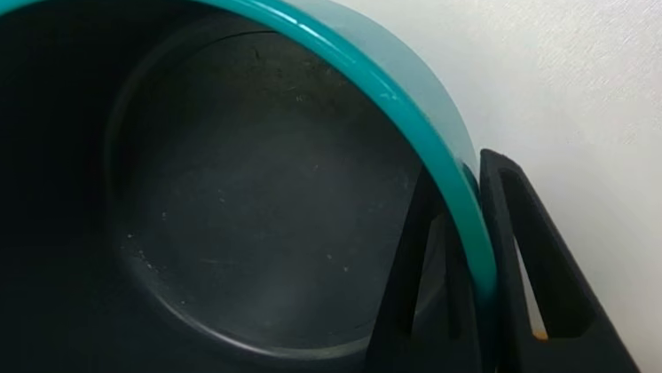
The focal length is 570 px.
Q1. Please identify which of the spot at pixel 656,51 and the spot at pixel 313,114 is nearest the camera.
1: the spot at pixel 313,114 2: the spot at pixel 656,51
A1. 1

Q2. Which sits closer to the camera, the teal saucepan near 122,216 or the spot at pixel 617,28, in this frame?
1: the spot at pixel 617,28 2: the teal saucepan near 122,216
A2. 2

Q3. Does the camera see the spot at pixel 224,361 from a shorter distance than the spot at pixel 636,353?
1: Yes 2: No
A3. 1

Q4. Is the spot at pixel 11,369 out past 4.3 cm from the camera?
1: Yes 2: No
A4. 1

